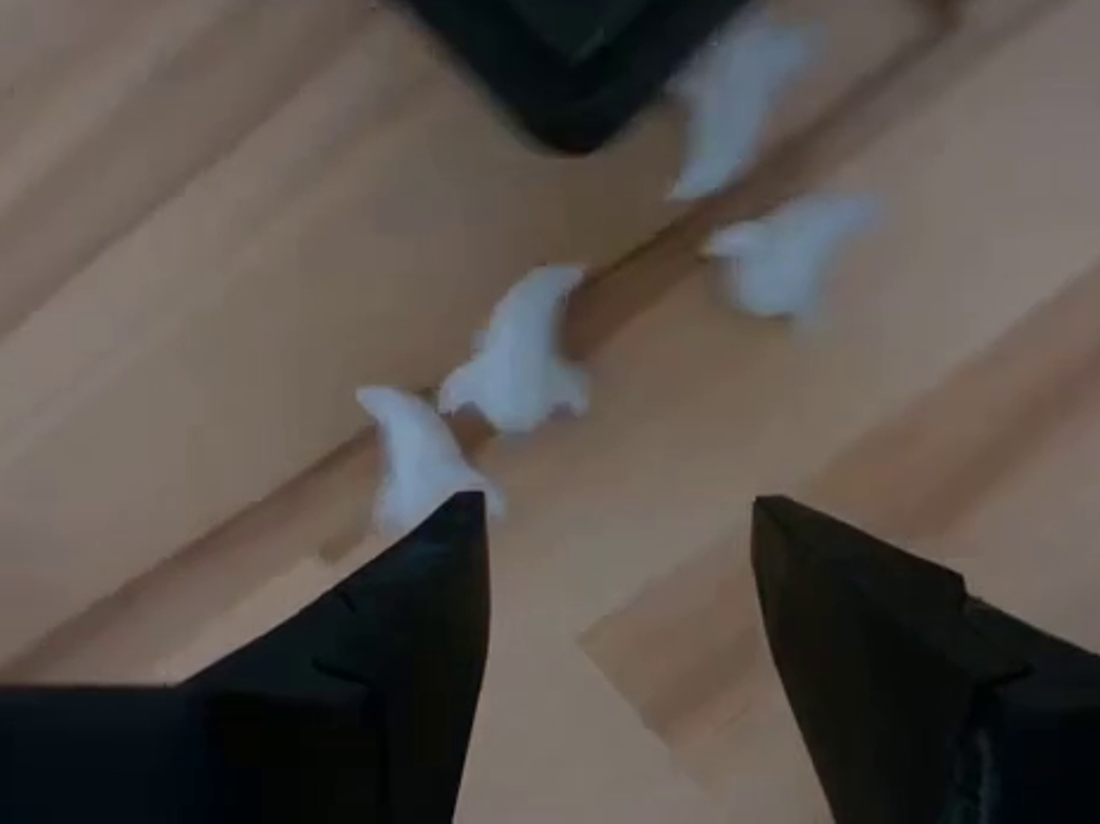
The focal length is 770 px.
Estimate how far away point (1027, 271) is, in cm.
14.1
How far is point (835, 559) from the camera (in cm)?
8.3
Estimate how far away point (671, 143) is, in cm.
13.6
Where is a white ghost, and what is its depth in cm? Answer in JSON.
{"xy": [514, 381], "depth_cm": 14.1}
